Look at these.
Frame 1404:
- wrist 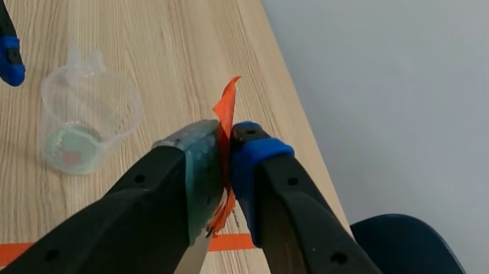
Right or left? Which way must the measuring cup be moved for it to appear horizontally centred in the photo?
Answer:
Right
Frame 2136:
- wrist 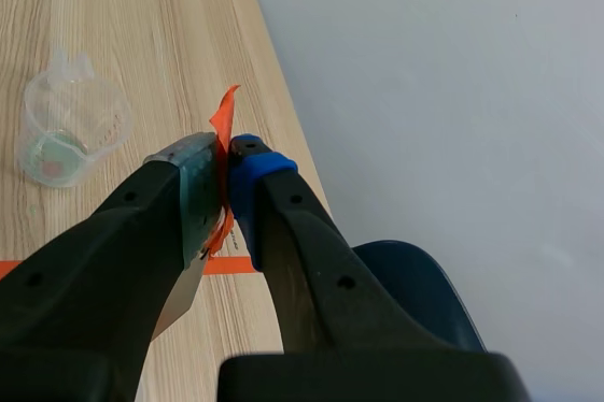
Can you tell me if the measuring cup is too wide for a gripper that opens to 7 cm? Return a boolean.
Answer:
True
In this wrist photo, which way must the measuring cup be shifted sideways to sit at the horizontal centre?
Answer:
Right
